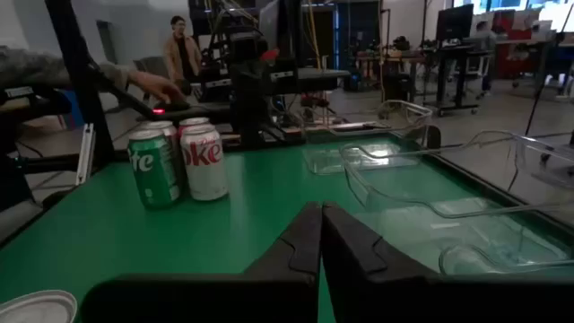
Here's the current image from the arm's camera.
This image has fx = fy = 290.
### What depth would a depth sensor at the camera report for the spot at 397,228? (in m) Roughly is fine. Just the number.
0.40

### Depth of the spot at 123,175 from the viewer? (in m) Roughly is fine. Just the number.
0.64

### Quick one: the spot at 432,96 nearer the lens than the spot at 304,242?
no

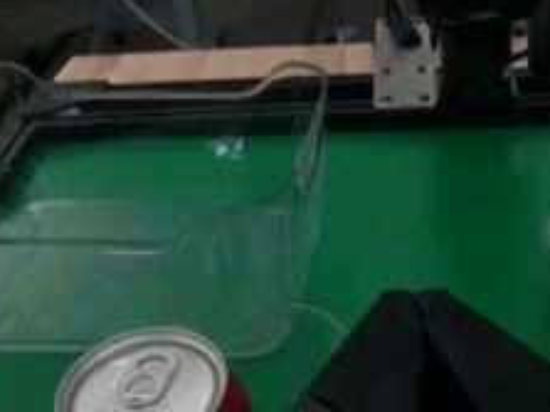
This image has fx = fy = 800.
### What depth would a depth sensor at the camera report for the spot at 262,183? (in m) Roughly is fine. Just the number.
0.60

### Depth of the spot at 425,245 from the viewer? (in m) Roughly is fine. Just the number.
0.52

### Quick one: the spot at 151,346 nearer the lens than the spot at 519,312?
yes

